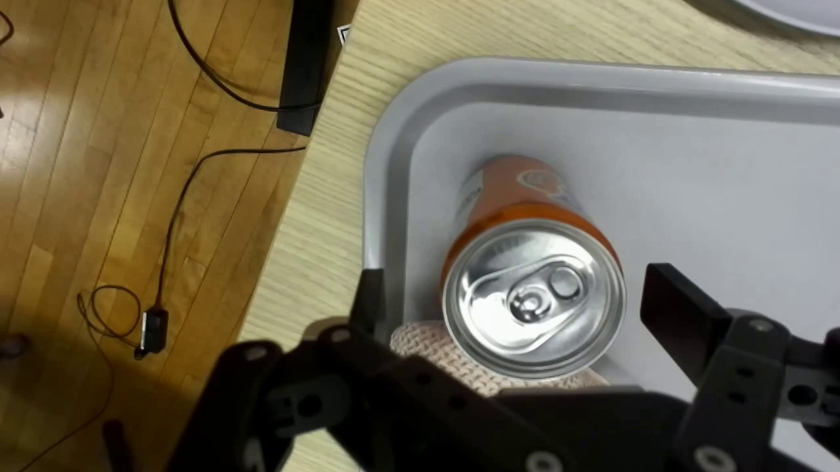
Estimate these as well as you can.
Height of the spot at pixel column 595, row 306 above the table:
10.5 centimetres
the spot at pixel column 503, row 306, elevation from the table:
10.6 centimetres
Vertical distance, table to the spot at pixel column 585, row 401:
15.9 centimetres
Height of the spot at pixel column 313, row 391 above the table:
15.5 centimetres
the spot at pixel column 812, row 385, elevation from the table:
13.9 centimetres
